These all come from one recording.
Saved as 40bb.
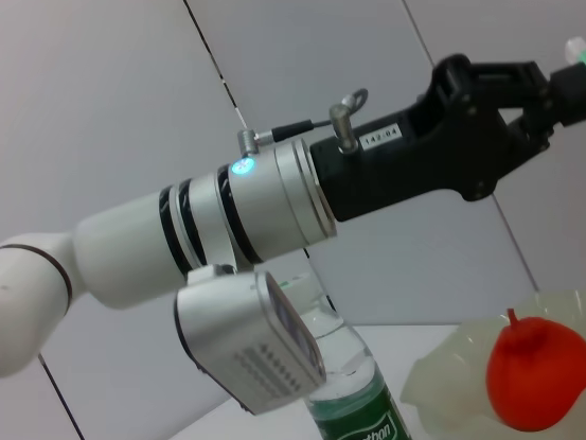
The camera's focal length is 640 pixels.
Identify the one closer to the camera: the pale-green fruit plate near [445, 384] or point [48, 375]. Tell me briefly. The pale-green fruit plate near [445, 384] is closer.
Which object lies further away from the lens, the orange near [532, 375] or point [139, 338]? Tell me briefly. That would be point [139, 338].
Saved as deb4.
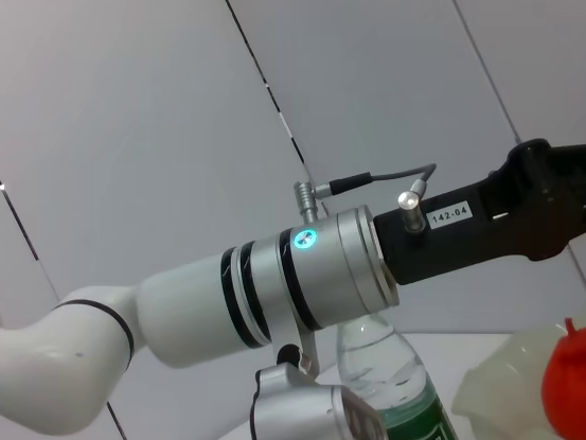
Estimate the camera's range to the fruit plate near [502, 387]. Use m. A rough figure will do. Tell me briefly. About 0.53 meters.
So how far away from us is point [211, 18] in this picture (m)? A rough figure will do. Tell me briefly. Estimated at 0.94 meters.
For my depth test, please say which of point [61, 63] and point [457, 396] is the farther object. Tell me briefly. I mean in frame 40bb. Point [61, 63] is the more distant one.
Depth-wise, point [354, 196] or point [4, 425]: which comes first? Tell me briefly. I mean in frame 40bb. Point [354, 196] sits closer.
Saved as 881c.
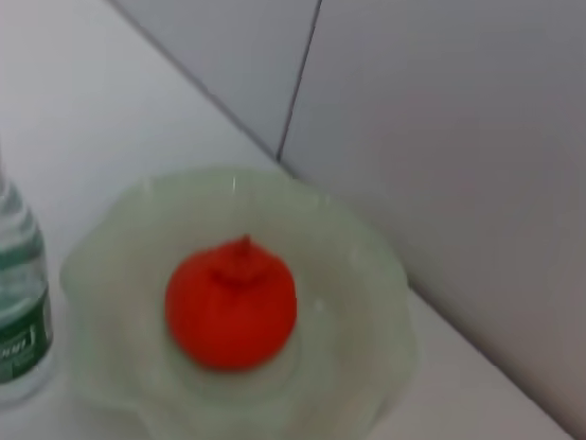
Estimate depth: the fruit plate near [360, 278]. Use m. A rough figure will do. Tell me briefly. Somewhere near 0.45 meters.
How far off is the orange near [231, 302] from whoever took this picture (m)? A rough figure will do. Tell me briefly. Depth: 0.39 meters.
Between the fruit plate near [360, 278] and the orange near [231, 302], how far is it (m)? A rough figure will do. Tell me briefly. I get 0.10 meters.
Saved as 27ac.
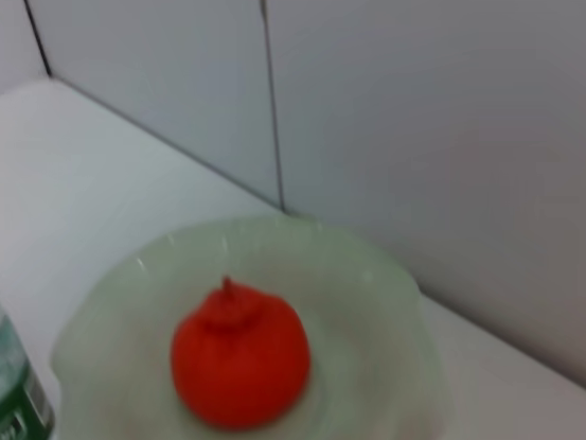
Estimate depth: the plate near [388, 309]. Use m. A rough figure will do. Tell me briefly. Around 0.41 meters.
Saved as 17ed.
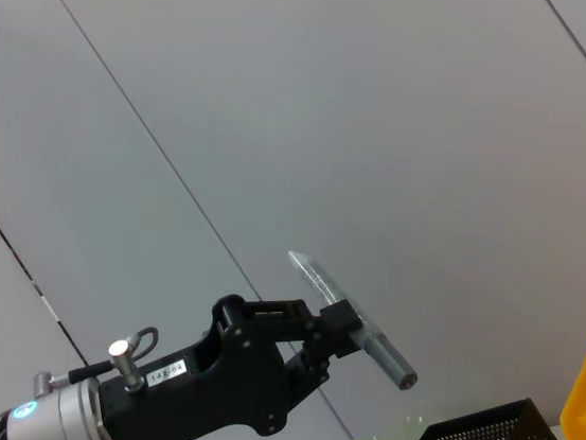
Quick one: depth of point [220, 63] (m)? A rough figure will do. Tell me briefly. Point [220, 63] sits about 0.61 meters away.
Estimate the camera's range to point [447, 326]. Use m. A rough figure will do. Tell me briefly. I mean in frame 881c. Roughly 0.49 meters from the viewpoint.
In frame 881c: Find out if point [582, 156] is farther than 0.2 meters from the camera yep
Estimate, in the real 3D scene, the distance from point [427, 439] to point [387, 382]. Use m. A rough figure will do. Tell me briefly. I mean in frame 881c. Estimated: 0.06 meters.
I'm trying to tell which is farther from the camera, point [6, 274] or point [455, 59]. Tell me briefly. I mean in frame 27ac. Point [6, 274] lies farther out.
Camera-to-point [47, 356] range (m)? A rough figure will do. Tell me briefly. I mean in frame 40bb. I'd estimate 0.83 meters.
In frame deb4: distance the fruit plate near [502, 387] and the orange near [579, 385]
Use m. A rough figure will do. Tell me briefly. About 0.08 meters.
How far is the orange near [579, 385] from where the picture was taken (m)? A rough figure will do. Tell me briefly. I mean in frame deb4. Its depth is about 0.46 meters.
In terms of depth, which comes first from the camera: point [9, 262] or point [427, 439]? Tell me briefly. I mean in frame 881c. Point [9, 262] is nearer.
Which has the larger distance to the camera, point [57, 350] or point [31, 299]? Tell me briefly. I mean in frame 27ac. Point [31, 299] is further away.
